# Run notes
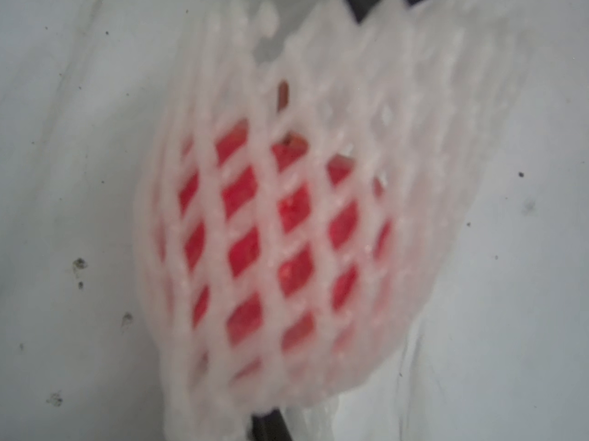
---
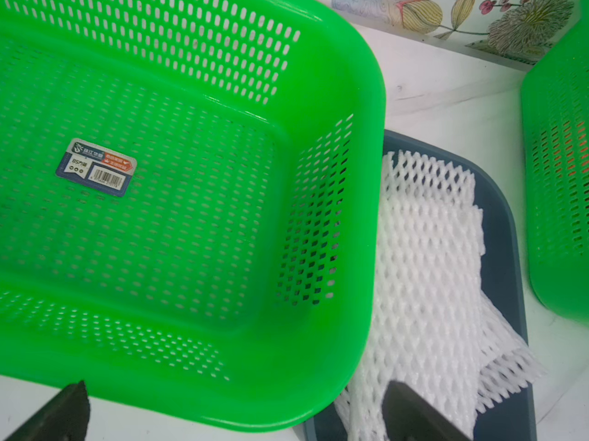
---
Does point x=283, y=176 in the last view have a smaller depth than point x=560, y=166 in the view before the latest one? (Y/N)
N
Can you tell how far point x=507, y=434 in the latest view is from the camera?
24.3 cm
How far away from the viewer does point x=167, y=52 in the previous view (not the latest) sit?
11.3 cm
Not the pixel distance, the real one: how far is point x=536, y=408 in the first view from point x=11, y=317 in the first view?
18.5 cm
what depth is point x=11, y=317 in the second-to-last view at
8.2 cm
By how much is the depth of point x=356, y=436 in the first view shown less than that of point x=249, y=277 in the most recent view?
14.2 cm
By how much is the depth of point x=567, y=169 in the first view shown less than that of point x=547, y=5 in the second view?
29.2 cm
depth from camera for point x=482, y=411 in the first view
12.3 cm
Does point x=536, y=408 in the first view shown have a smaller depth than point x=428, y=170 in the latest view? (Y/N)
Y
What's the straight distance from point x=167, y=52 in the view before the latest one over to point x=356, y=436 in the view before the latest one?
14.7 cm
